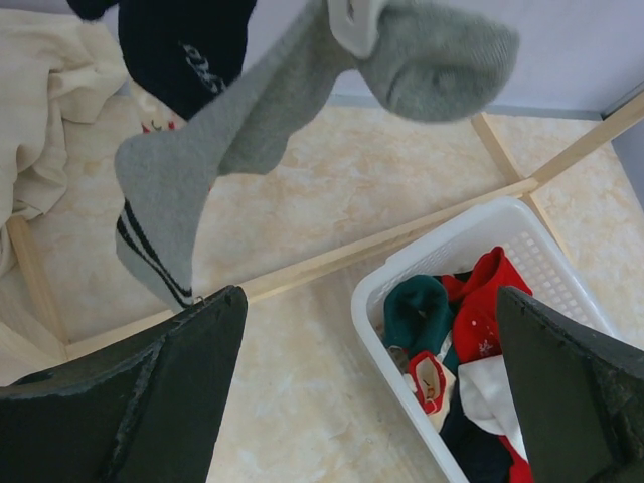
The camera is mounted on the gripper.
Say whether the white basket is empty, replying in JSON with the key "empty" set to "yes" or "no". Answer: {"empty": "no"}
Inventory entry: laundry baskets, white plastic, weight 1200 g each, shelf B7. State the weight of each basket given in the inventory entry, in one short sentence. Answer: Each basket weighs 1200 g.
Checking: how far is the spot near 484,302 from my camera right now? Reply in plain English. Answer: Estimated at 44.5 cm.
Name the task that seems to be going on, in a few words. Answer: Handling laundry at a drying rack
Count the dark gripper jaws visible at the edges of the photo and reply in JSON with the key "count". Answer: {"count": 2}
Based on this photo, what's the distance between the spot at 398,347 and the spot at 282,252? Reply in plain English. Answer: Estimated: 16.2 cm.
